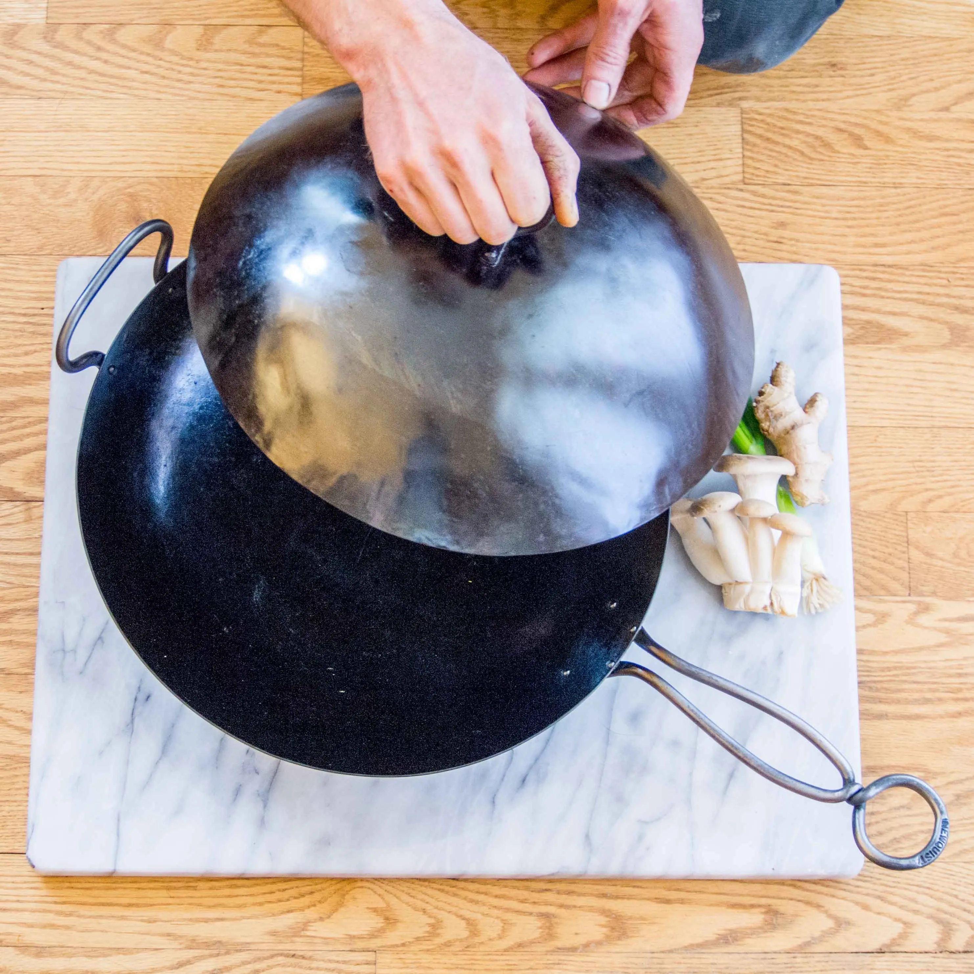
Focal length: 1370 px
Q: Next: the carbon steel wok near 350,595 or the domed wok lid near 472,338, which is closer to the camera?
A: the domed wok lid
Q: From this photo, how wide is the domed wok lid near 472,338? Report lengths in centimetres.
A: around 27.2 cm
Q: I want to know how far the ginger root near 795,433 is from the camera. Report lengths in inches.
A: around 38.9 in
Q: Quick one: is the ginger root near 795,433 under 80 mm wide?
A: yes
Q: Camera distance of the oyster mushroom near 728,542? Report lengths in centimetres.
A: around 96.1 cm
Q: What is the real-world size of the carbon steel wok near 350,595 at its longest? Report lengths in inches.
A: around 23.2 in
